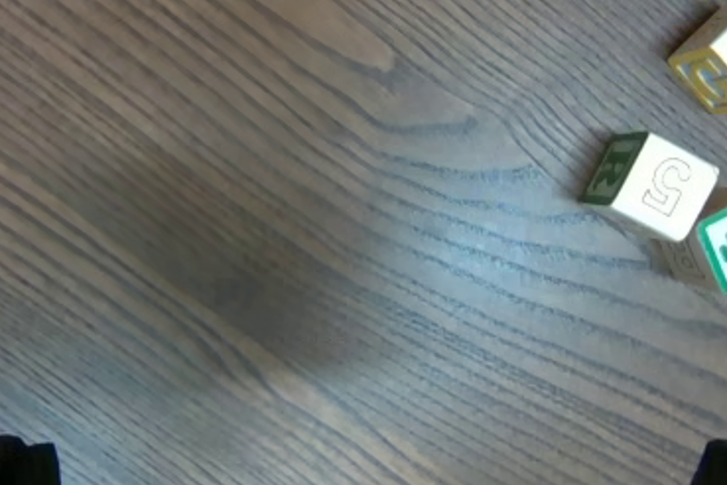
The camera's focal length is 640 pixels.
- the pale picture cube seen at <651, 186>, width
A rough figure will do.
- Approximately 40 millimetres.
